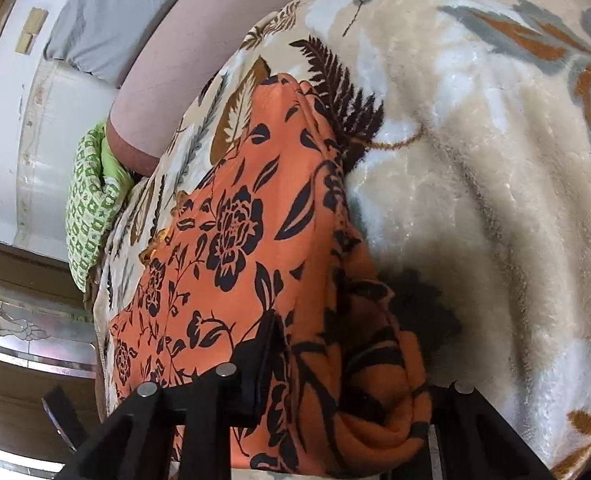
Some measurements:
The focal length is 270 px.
The surface at <276, 244> appears at a camera distance of 138 mm.
The surface at <240, 298> sits 153 mm from the camera.
Relative to the camera, the surface at <158, 78> is deeper than the surface at <363, 130> by 319 mm.
Looking through the camera, the surface at <162, 287> is about 261 mm away.
Looking at the surface at <196, 50> and the surface at <327, 103>, the camera sits closer to the surface at <327, 103>.
The direct distance between the surface at <196, 50> and the surface at <162, 287> works out to 502 mm.
